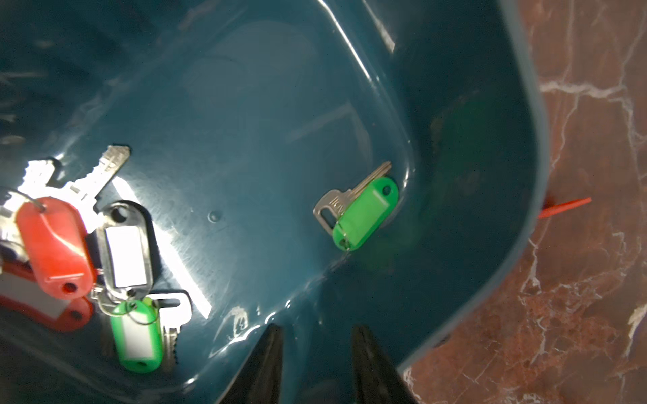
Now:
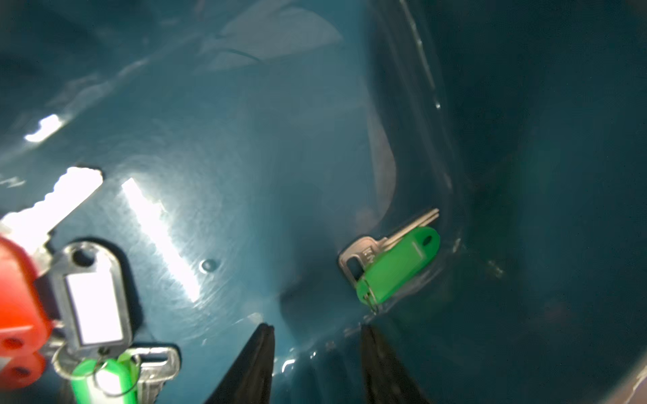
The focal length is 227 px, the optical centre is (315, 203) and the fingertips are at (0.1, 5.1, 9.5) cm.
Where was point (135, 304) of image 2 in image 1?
[156, 255]
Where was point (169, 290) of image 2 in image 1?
[186, 240]
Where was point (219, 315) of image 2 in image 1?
[225, 261]
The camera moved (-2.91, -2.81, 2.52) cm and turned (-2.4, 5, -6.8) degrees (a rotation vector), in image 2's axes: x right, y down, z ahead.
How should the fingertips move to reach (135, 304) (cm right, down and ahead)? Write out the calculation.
Same point in image 1: (156, 255)
Lens distortion: small
Without the rotation = (156, 255) rotated by (2.4, -5, 6.8) degrees = (121, 227)
Disparity in y = 227 - 304 = -77 px
Pixels from centre = 227 - 203 = 24 px
Depth = (focal length × move down - pixels from centre × move ahead) / disparity = (227 × (-2.81) - 24 × 2.52) / (-77) = (-637.87 - 60.48) / (-77) = -698.35 / (-77) = 9.1 cm
Right of the camera ≈ -7.2 cm
Down from the camera ≈ 3.8 cm
From the fingertips = (right, down, depth) - fingertips = (-7.2, 3.8, 9.1) - (0.1, 5.1, 9.5) = (-7.3, -1.3, -0.4) cm
Would closing now pinch that exact spot? no
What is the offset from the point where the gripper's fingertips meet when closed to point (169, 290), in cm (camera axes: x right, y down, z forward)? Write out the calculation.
Same point in image 1: (186, 240)
Lens distortion: small
Without the rotation = (186, 240) rotated by (2.4, -5, 6.8) degrees = (156, 215)
Disparity in y = 215 - 290 = -75 px
Pixels from centre = 215 - 203 = 12 px
Depth = (focal length × move down - pixels from centre × move ahead) / disparity = (227 × (-2.81) - 12 × 2.52) / (-75) = (-637.87 - 30.24) / (-75) = -668.11 / (-75) = 8.9 cm
Right of the camera ≈ -5.7 cm
Down from the camera ≈ 3.2 cm
From the fingertips = (right, down, depth) - fingertips = (-5.7, 3.2, 8.9) - (0.1, 5.1, 9.5) = (-5.8, -1.9, -0.6) cm
Would closing now pinch that exact spot? no
